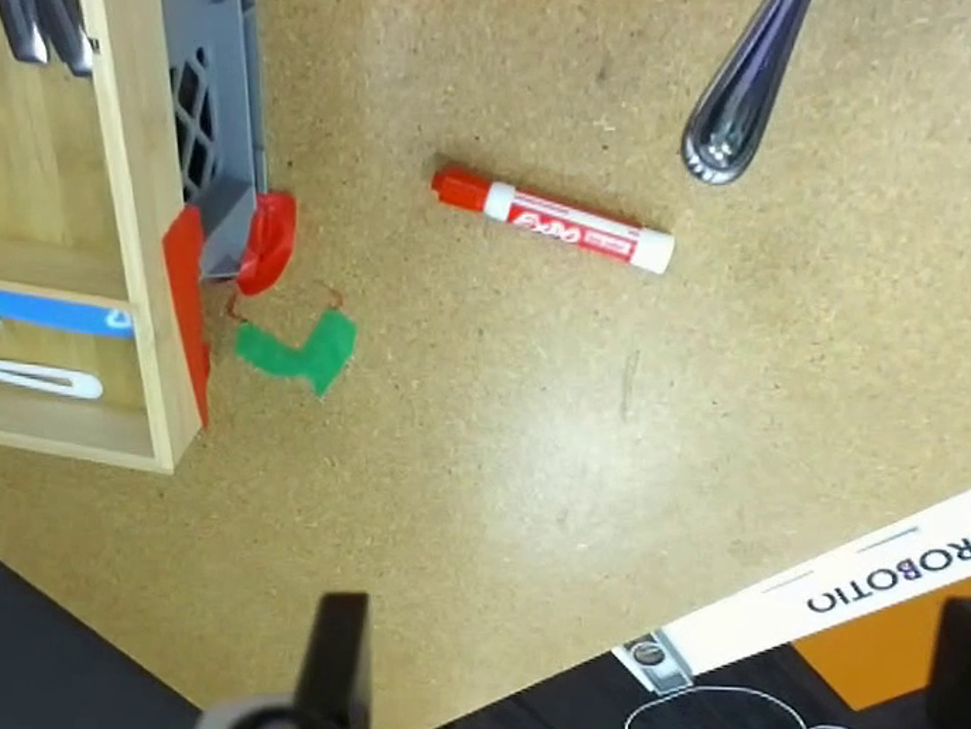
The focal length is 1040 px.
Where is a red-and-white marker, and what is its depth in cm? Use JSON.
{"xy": [642, 246], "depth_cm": 51.9}
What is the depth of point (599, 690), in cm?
222.7
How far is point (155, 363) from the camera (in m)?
0.438
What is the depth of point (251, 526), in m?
0.742
